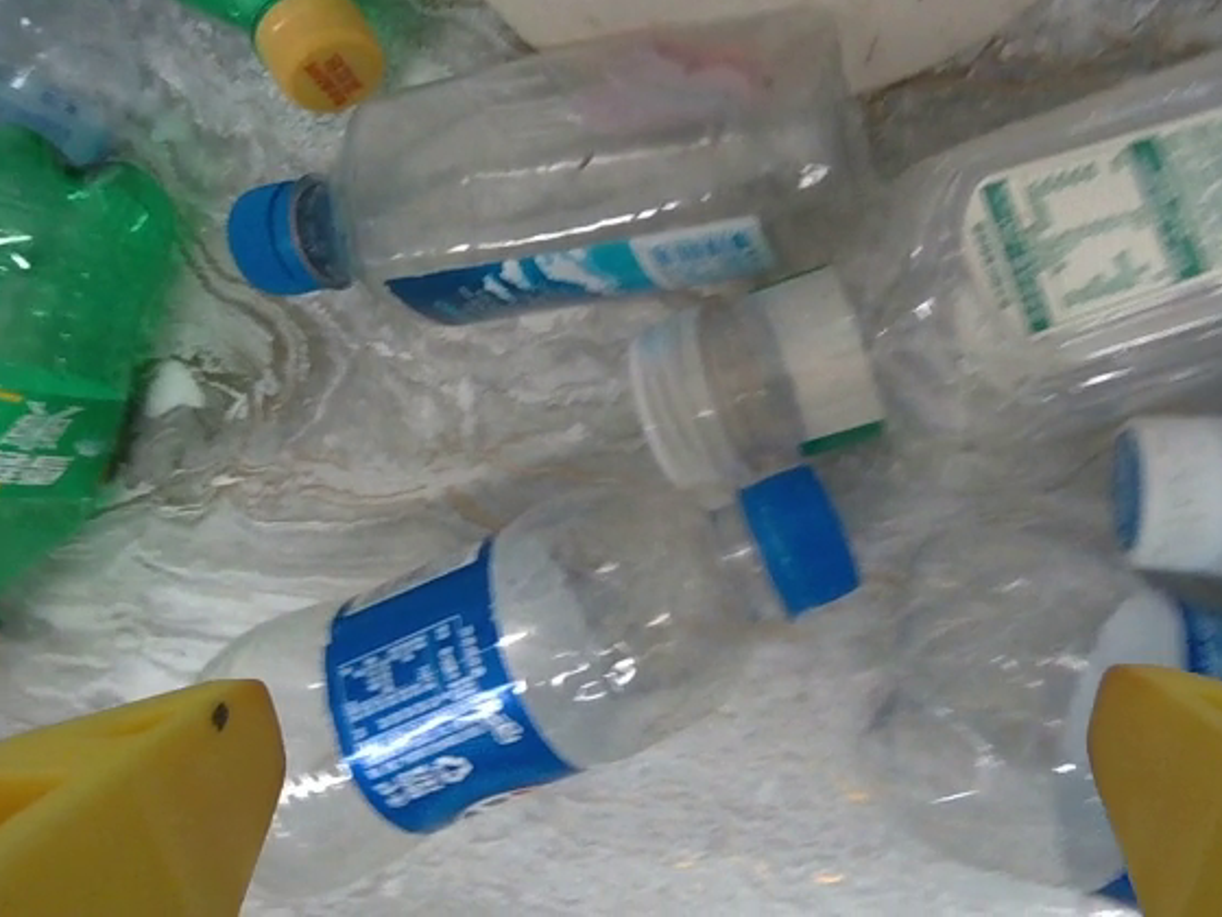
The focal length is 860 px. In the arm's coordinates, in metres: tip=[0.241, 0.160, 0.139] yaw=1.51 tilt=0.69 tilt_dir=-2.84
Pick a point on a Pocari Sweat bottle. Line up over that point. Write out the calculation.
Pocari Sweat bottle: pixel (522, 664)
Going straight down, the gripper lands at: (827, 629)
Gap right in the picture: about -0.053 m
Gap up in the picture: about -0.003 m
Picture right, in the arm's axes = (cos(yaw), sin(yaw)) = (cos(1.51), sin(1.51)) = (0.061, 0.998)
Picture up, in the arm's axes = (-sin(yaw), cos(yaw)) = (-0.998, 0.061)
Move = gap right * picture right + gap up * picture up = -0.053 * (0.061, 0.998) + (-0.003) * (-0.998, 0.061) = (0.000, -0.053) m
Target = tip + move = (0.241, 0.160) + (0.000, -0.053) = (0.241, 0.107) m
Distance to move = sqrt(0.000^2 + (-0.053)^2) = 0.053 m
Lined up before the move (within 0.02 m)? 0.053 >= 0.02, so no
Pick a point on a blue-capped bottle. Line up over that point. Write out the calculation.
Blue-capped bottle: pixel (55, 53)
Going straight down, the gripper lands at: (827, 629)
Gap right in the picture: about -0.226 m
Gap up in the picture: about 0.177 m
Picture right, in the arm's axes = (cos(yaw), sin(yaw)) = (cos(1.51), sin(1.51)) = (0.061, 0.998)
Picture up, in the arm's axes = (-sin(yaw), cos(yaw)) = (-0.998, 0.061)
Move = gap right * picture right + gap up * picture up = -0.226 * (0.061, 0.998) + 0.177 * (-0.998, 0.061) = (-0.190, -0.215) m
Target = tip + move = (0.241, 0.160) + (-0.190, -0.215) = (0.051, -0.055) m
Distance to move = sqrt((-0.190)^2 + (-0.215)^2) = 0.287 m
Lined up before the move (within 0.02 m)? 0.287 >= 0.02, so no
